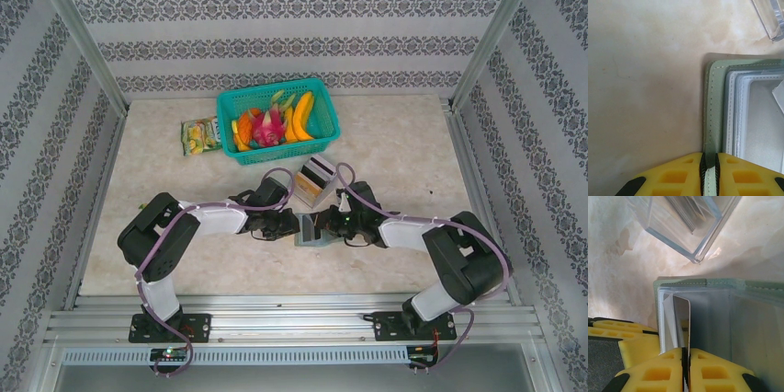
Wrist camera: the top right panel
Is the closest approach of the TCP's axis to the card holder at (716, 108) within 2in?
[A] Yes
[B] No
A
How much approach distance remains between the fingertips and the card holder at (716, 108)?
0.6cm.
